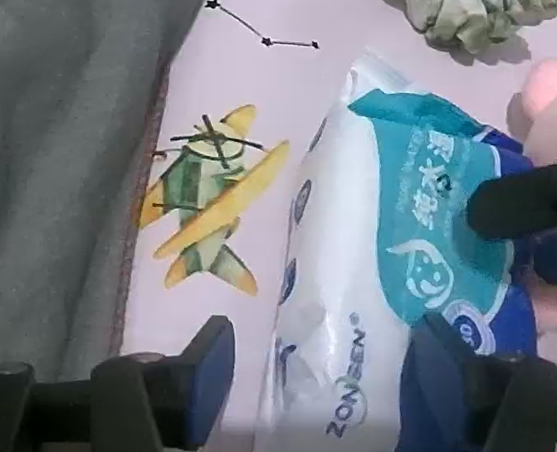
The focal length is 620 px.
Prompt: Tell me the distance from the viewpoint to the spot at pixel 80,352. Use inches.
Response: It's about 6.3 in away.

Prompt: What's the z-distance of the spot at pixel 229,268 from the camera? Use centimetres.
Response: About 18.9 cm.

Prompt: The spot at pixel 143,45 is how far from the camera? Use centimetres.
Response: It's roughly 18.6 cm from the lens.

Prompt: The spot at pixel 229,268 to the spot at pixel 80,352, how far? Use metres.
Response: Approximately 0.053 m.

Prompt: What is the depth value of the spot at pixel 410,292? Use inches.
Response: Close to 6.1 in.

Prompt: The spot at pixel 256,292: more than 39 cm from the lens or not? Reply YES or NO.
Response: NO

